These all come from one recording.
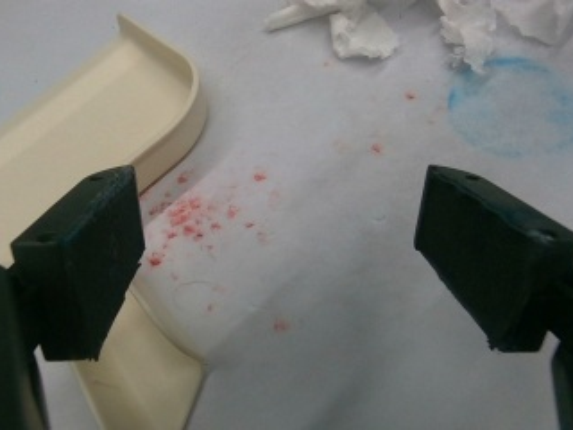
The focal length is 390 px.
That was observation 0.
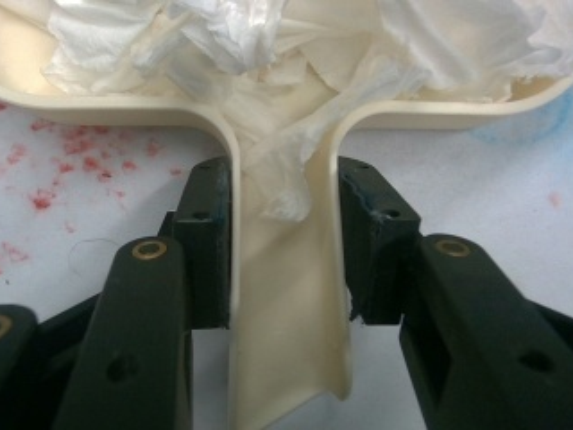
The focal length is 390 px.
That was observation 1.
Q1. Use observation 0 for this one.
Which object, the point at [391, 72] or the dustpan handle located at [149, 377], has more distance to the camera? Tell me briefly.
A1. The point at [391, 72], I'd say.

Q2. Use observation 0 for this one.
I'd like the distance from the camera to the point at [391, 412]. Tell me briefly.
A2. It's about 4.2 inches away.

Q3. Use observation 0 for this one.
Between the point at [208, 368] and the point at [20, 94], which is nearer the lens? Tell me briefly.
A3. The point at [208, 368], by the look of it.

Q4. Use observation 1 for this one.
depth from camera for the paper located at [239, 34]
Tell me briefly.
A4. Maybe 3.0 inches.

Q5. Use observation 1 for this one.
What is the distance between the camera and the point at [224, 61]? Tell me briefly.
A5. Its depth is about 3.1 inches.

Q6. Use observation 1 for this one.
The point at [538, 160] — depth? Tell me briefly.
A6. About 4.9 inches from the camera.

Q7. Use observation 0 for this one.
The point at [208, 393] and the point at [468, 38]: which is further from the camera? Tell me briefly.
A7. The more distant is the point at [468, 38].

